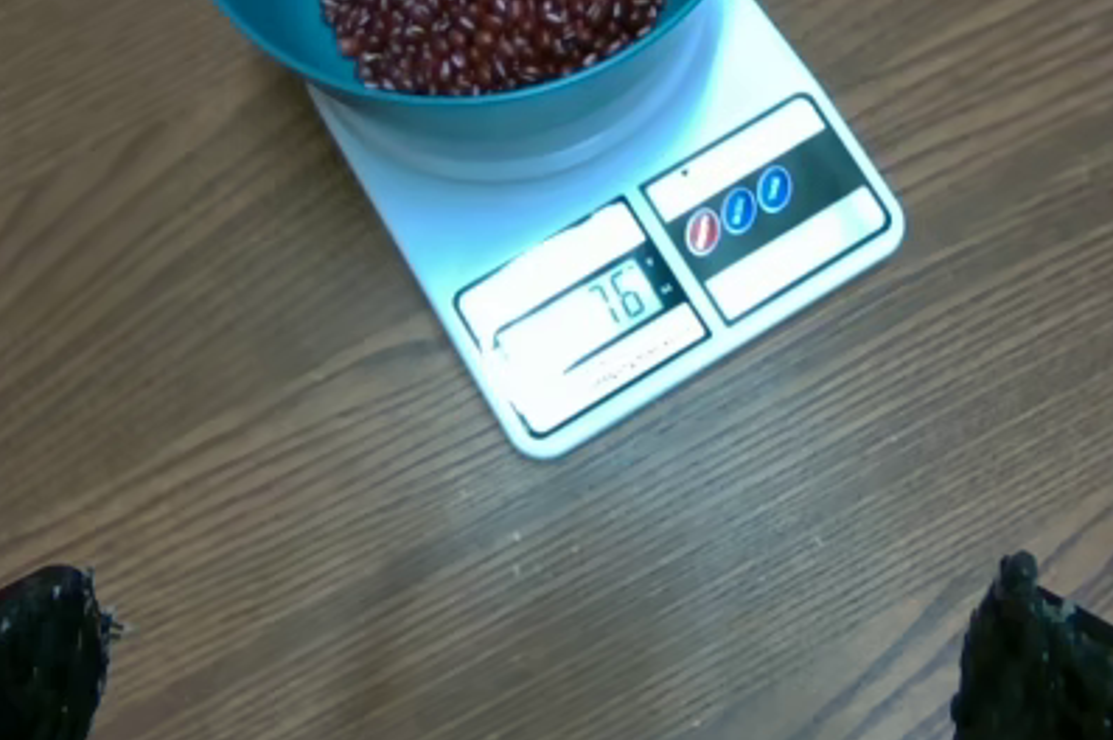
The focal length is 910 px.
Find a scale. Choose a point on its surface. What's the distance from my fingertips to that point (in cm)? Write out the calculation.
Where the fingertips would meet: pixel (538, 622), depth: about 9.5 cm
Scale: pixel (620, 250), depth: about 30.5 cm
Ahead = object depth - fingertip depth = 30.5 - 9.5 = 21.0 cm
Right of the fingertips: about 2.6 cm
Down from the fingertips: about -5.0 cm
Total distance = sqrt(ahead^2 + right^2 + down^2) = sqrt(21.0^2 + 2.6^2 + (-5.0)^2) = 21.7 cm
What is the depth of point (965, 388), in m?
0.31
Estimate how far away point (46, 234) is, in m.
0.34
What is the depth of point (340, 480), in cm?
31.2
